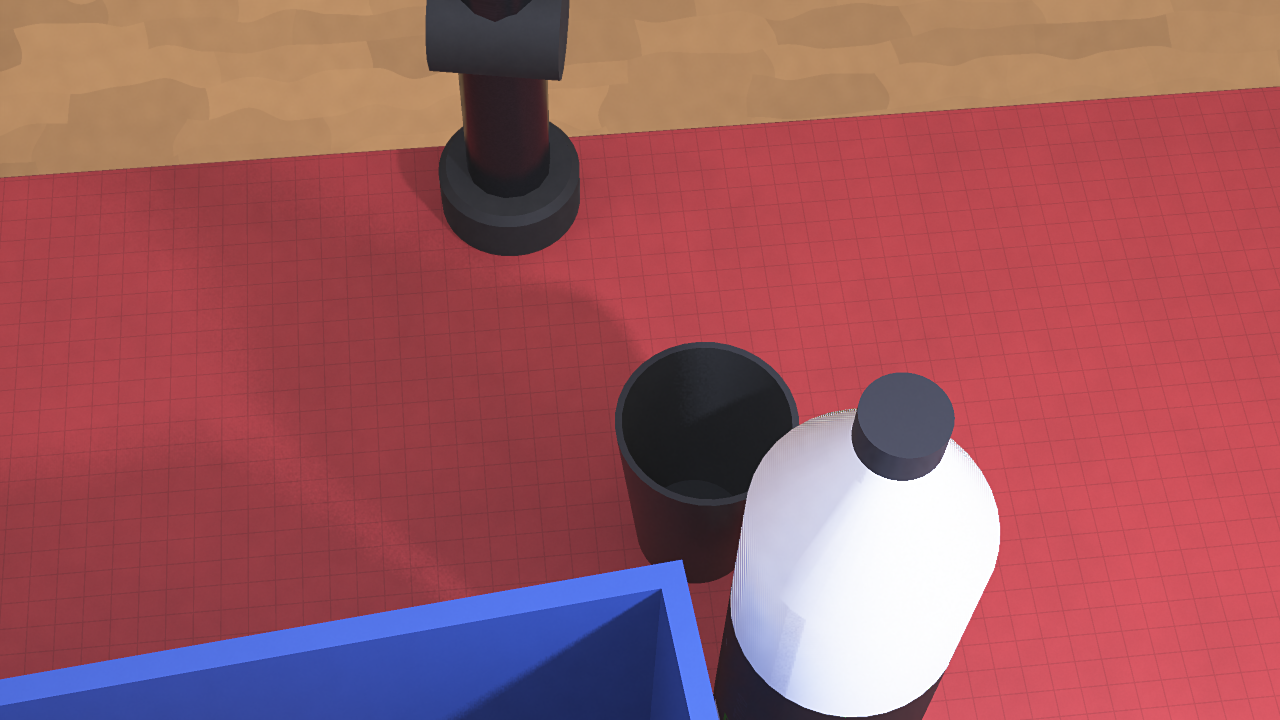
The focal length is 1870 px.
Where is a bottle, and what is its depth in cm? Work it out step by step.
Location: (857, 563)
Edges: (741, 533), (989, 576)
Size in the image = √((989 − 741)² + (576 − 533)²) = 252 px
Physical size ≈ 8.5 cm
Distance = focal length × physical size ÷ size in the image = 1870 × 8.5 ÷ 252 = 63.1 cm
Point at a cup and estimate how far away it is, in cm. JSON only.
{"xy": [697, 449], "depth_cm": 88.1}
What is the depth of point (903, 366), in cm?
94.1
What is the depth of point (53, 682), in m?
0.621
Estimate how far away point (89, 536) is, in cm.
88.5
